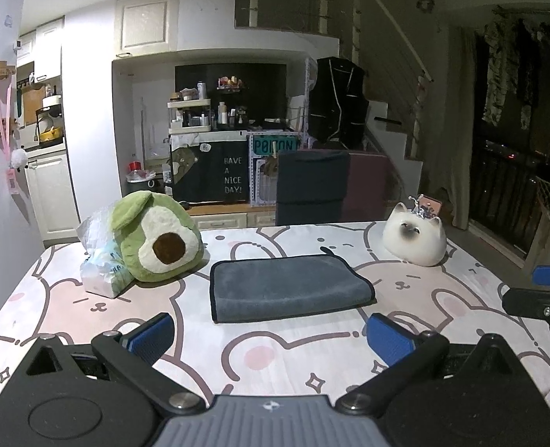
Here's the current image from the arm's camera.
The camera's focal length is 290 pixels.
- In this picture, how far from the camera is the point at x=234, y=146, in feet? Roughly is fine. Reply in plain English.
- The depth is 7 feet.
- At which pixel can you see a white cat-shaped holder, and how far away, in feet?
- x=415, y=238, 2 feet
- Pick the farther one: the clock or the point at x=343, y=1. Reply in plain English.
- I don't see the clock anywhere in the frame.
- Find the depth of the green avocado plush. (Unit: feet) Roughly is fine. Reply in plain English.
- Its depth is about 2 feet.
